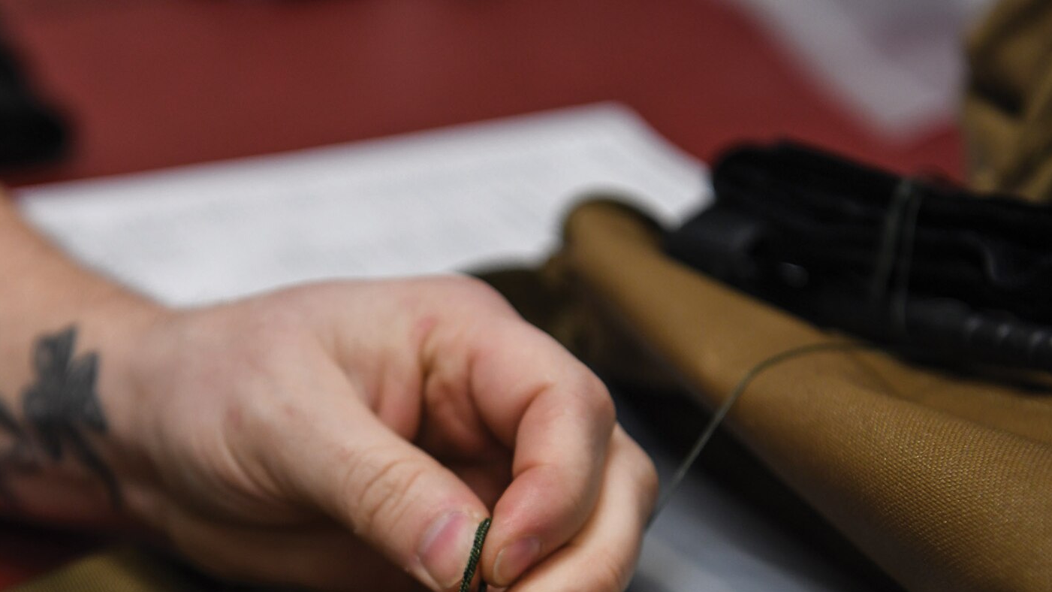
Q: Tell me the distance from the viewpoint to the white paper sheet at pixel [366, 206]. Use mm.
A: 567
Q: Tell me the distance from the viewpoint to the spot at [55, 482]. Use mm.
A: 378
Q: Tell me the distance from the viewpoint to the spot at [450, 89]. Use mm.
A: 670
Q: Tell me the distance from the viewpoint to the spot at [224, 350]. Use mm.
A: 330
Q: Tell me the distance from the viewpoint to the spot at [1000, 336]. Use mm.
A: 316
